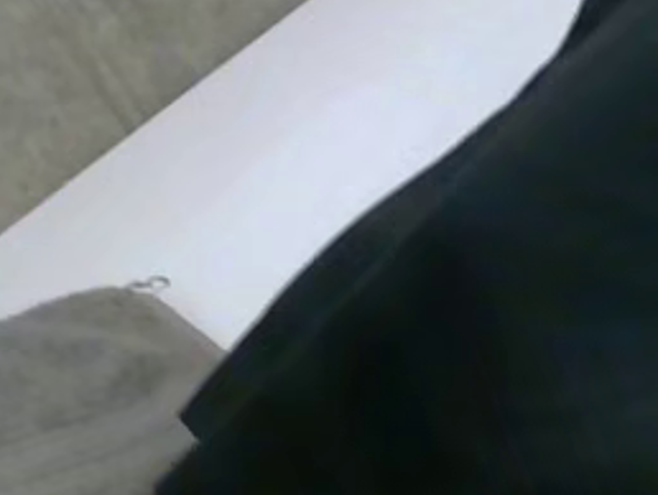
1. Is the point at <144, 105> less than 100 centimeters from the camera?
yes
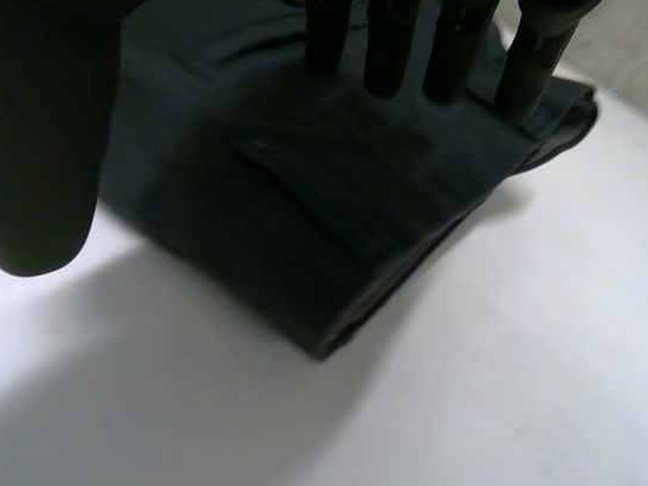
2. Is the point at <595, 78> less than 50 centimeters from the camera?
no
